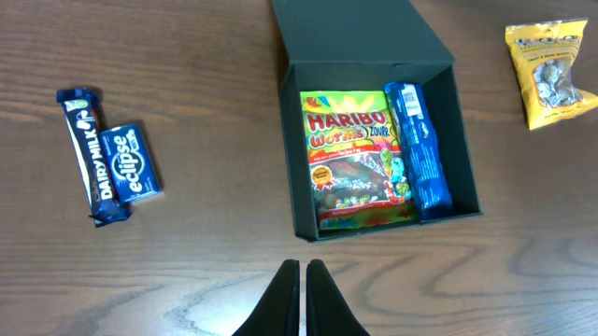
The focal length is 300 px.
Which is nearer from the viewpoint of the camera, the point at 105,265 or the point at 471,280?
the point at 105,265

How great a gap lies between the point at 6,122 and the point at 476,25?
634 millimetres

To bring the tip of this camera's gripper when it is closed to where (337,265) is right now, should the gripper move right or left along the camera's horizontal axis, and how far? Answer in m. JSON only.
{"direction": "right", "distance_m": 0.046}

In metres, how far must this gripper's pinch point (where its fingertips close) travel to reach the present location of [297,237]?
0.275

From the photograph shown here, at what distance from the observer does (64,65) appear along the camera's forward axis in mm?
333

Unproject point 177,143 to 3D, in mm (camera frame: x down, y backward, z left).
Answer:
(-29, -349, 142)

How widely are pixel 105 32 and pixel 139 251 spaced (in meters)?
0.255

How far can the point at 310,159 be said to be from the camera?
365mm

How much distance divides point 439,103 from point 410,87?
0.041m

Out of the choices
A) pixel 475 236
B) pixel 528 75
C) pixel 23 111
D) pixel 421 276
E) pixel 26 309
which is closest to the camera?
pixel 26 309

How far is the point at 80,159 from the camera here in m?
0.307

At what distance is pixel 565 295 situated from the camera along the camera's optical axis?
44.1cm

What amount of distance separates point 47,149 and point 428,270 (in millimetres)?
470

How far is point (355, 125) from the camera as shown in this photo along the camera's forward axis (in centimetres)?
37.8

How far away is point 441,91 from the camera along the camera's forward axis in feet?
1.217

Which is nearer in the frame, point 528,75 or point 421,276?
point 421,276

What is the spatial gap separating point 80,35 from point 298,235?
33.9cm

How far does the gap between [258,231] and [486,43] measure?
0.456 metres

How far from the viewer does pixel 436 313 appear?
392 mm

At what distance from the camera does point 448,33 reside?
0.463 metres

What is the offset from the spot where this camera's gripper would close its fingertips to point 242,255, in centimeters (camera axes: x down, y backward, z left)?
(6.6, -25.3, 6.7)

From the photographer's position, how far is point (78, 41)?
340mm

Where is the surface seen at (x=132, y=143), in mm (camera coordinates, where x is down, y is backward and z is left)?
(-26, -316, 177)

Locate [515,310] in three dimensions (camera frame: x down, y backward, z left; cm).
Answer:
(19.9, -41.9, -29.9)

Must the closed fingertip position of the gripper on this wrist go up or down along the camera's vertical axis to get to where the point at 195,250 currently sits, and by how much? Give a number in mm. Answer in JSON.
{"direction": "down", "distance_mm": 58}

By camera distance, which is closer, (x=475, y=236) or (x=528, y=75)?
(x=475, y=236)

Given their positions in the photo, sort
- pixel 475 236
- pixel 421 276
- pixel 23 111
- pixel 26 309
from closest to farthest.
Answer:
pixel 26 309 → pixel 23 111 → pixel 421 276 → pixel 475 236
